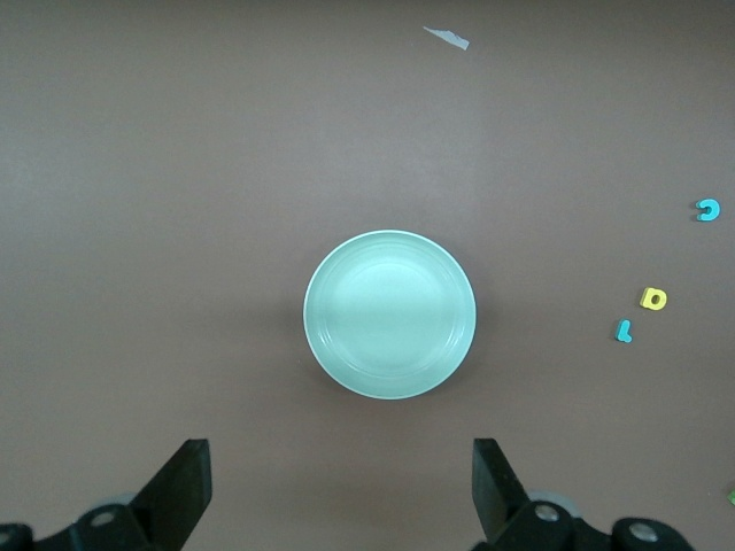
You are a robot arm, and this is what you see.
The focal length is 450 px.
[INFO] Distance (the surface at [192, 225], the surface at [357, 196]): 0.202 metres
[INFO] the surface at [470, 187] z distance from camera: 0.514 metres
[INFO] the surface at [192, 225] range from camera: 0.534 metres
